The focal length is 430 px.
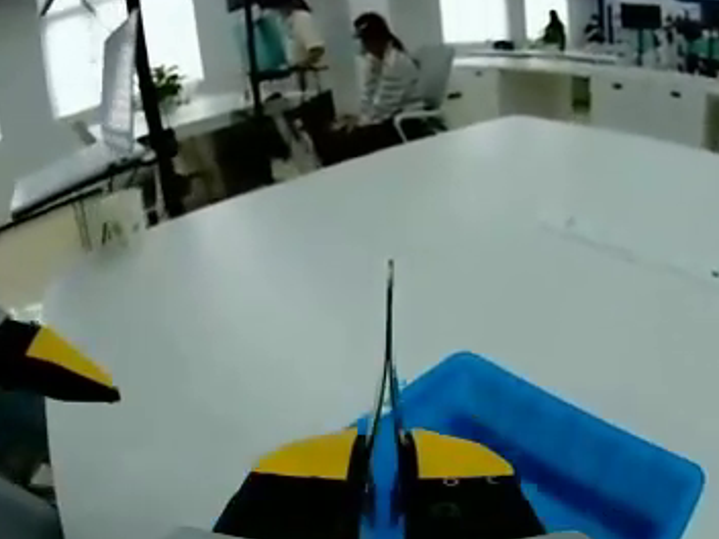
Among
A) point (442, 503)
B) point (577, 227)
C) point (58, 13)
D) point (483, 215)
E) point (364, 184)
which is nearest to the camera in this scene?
point (442, 503)

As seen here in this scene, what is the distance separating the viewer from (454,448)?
0.095m

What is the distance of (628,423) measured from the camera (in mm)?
236

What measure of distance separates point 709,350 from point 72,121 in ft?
14.346

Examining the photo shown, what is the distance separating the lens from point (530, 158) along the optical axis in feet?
2.453

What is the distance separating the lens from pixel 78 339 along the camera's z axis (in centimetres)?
38.9

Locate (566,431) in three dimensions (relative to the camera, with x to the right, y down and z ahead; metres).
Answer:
(0.110, 0.091, 0.202)

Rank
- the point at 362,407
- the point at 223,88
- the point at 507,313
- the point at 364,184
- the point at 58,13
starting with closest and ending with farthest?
the point at 362,407
the point at 507,313
the point at 364,184
the point at 58,13
the point at 223,88

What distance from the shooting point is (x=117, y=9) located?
3025 millimetres

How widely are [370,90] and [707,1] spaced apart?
472.9cm

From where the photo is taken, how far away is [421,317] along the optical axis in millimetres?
378

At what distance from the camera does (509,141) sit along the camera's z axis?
0.861 metres

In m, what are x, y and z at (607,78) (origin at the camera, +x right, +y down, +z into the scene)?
(1.525, -1.141, 2.135)

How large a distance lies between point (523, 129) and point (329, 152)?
1.467m

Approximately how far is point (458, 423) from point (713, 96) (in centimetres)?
270.3

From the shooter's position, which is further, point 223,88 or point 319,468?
point 223,88

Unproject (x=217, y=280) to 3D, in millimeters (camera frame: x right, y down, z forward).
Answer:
(-162, 15, 474)

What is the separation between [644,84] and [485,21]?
141.38 inches

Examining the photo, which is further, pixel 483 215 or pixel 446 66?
pixel 446 66

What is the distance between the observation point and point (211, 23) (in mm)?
3611

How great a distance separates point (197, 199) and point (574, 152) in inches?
98.01

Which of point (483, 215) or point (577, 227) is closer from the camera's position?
point (577, 227)

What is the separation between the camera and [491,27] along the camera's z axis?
192.74 inches
